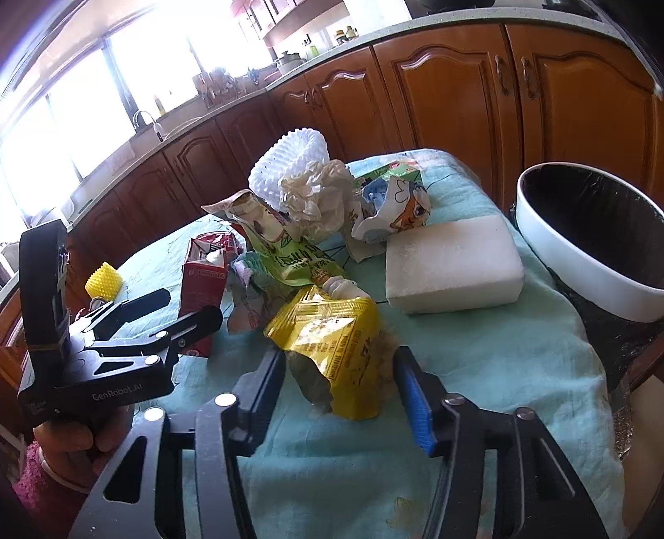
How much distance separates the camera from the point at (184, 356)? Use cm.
19.7
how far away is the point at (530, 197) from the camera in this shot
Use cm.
17.4
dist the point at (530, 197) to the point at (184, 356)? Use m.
0.349
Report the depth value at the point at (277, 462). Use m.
0.105
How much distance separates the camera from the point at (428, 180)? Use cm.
25.9
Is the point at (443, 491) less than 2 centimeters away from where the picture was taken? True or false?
False
